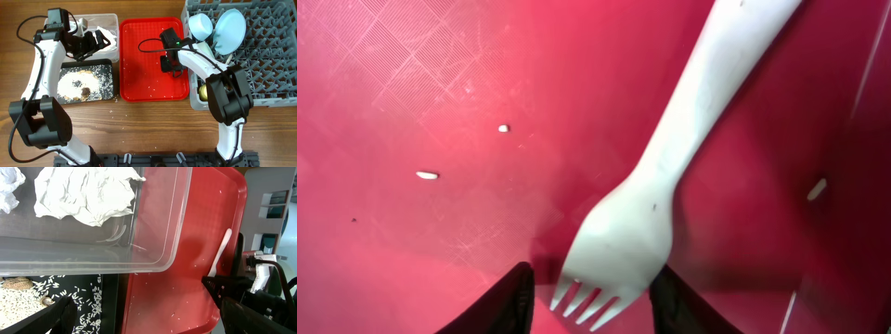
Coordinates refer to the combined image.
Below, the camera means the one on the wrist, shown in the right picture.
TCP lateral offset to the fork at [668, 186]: right 21 millimeters
